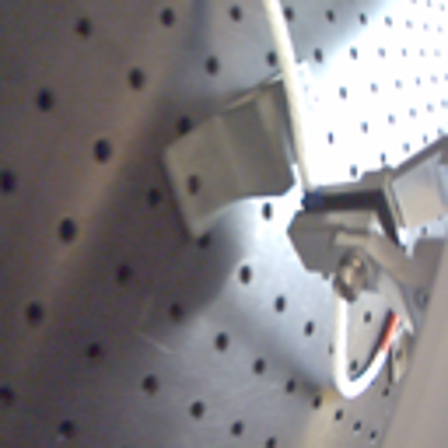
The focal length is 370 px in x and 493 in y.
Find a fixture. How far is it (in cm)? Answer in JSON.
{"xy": [229, 148], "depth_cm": 14.9}
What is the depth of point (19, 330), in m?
0.109
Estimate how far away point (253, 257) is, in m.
0.164
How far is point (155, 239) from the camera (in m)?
0.137
